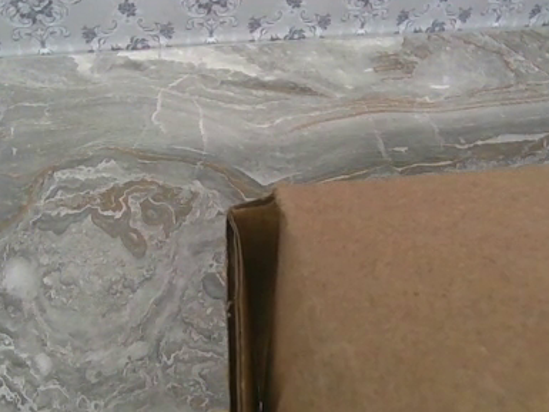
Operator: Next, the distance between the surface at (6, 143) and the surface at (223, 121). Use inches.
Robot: 4.9
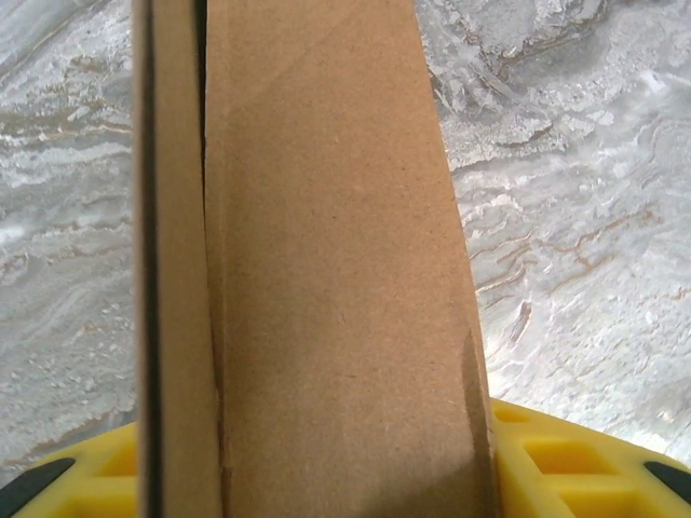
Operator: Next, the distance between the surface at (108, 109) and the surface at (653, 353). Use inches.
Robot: 14.7
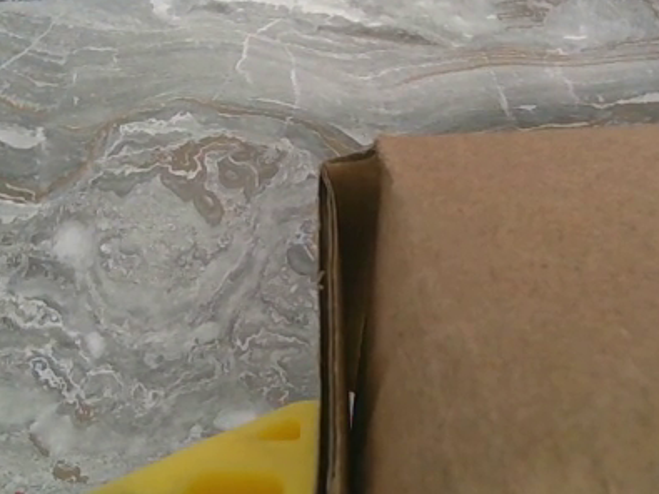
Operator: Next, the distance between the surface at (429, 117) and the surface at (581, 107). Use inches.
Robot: 3.2
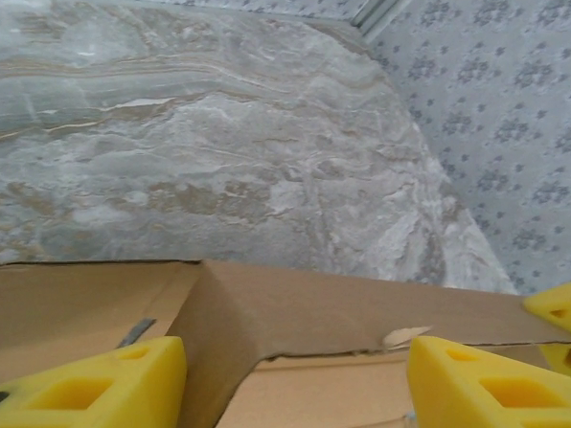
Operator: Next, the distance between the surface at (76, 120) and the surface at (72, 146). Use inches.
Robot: 1.0
